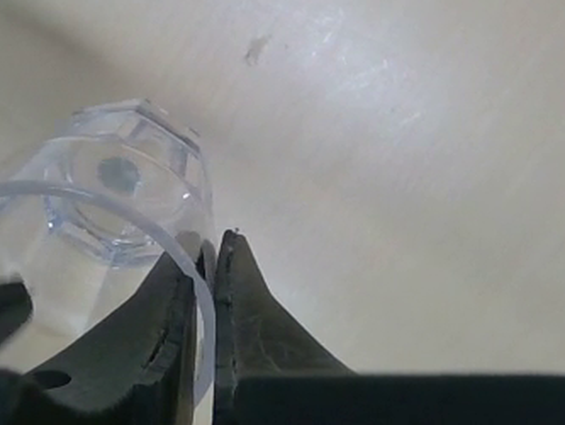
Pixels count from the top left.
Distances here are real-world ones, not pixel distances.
pixel (257, 128)–pixel (109, 63) distance	6.7 cm
more distant of pixel (109, 63) / pixel (289, 344)	pixel (109, 63)
pixel (257, 128) z-depth	28.5 cm
pixel (562, 77) depth estimate	30.2 cm
pixel (75, 45) depth (from camera)	25.9 cm
distance pixel (70, 114) to pixel (562, 77)	21.5 cm
